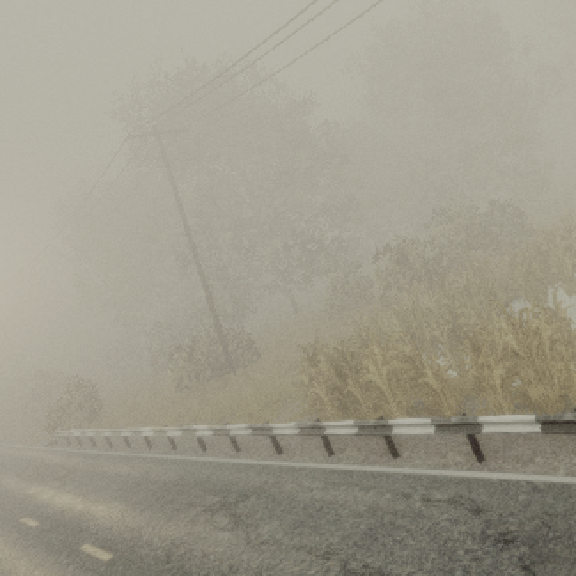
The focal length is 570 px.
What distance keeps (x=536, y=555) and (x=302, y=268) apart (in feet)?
88.8

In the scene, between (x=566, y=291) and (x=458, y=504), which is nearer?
(x=458, y=504)

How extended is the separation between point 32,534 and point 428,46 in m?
34.7

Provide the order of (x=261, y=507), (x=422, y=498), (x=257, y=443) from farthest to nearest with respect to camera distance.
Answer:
(x=257, y=443), (x=261, y=507), (x=422, y=498)

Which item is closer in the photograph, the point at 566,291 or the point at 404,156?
the point at 566,291

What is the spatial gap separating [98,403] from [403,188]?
83.3ft

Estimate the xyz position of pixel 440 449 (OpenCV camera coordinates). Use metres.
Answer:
(2.91, 3.01, 10.70)

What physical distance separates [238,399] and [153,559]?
8.45m

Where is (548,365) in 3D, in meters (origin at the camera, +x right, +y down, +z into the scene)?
(4.54, 1.33, 9.56)

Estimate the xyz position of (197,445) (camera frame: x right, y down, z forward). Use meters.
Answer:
(-2.73, 4.88, 18.58)

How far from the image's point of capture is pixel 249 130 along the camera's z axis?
112ft

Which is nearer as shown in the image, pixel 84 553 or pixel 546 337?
pixel 546 337

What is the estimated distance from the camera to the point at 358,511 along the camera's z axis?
9.42 meters

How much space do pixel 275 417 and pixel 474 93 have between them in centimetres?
2578

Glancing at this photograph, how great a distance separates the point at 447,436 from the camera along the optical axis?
1106 cm

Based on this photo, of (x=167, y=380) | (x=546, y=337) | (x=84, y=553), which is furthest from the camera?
(x=167, y=380)

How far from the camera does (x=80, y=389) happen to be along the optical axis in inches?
1222

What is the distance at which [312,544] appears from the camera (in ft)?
29.6

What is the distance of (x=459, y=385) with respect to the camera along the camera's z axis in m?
12.1

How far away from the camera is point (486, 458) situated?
958 centimetres

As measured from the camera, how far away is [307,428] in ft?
41.6
